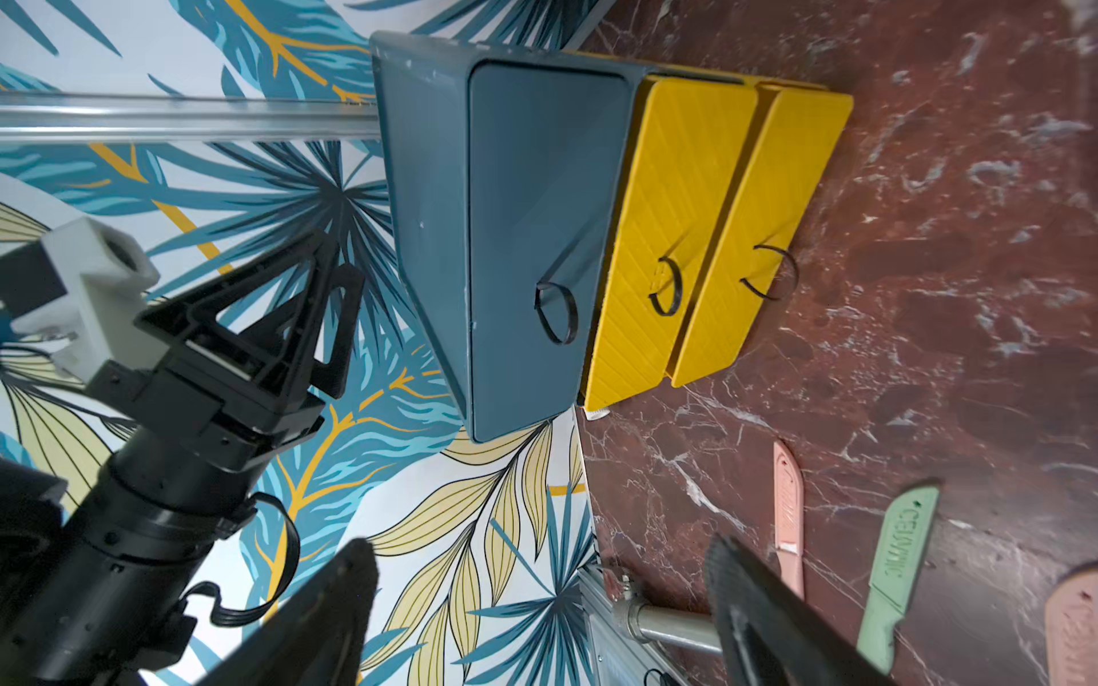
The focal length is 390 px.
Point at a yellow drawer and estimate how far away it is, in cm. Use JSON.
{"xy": [695, 122], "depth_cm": 18.2}
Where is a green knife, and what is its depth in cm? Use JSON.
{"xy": [909, 518], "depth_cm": 23.0}
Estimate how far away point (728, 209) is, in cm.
22.1
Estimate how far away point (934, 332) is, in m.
0.208
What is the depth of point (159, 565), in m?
0.174
